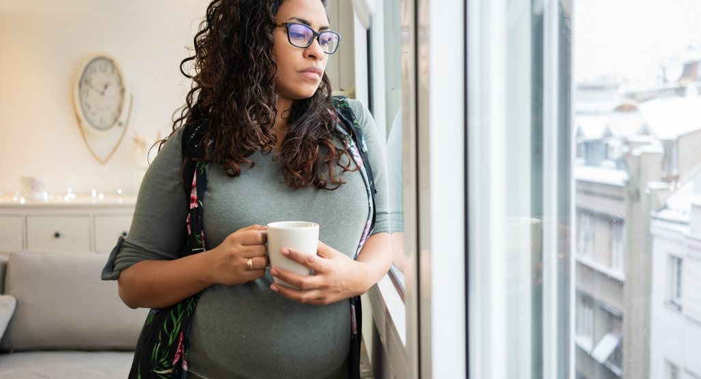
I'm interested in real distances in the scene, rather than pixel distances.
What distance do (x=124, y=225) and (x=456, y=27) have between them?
2.98 metres

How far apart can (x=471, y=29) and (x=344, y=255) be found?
422mm

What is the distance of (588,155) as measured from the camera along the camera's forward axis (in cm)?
35

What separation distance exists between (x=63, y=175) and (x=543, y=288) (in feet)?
12.8

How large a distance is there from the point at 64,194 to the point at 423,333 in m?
3.70

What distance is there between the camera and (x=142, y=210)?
2.80 feet

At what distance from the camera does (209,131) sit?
909 millimetres

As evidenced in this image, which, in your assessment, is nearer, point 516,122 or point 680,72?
point 680,72

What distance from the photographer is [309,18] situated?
90cm

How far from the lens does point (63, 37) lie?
133 inches

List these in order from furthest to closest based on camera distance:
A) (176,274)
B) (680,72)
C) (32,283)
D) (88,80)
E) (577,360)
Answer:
(88,80) → (32,283) → (176,274) → (577,360) → (680,72)

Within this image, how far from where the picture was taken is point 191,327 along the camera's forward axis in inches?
34.4

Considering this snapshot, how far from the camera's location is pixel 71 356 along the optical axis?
5.43 ft

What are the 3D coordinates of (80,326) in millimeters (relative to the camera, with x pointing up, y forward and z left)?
(-536, 1677, 1054)

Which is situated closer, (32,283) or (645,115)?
(645,115)

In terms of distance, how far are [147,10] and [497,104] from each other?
365cm

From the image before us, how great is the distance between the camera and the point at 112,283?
5.54 feet

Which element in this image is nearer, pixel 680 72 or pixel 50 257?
pixel 680 72

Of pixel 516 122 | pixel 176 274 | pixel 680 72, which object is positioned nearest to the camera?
pixel 680 72

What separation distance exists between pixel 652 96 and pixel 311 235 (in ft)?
1.54

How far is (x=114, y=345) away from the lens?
5.55 ft

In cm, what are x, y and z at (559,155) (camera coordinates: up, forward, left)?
(3, 40, -19)

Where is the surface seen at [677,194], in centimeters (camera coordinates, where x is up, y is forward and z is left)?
(0, 26, -20)
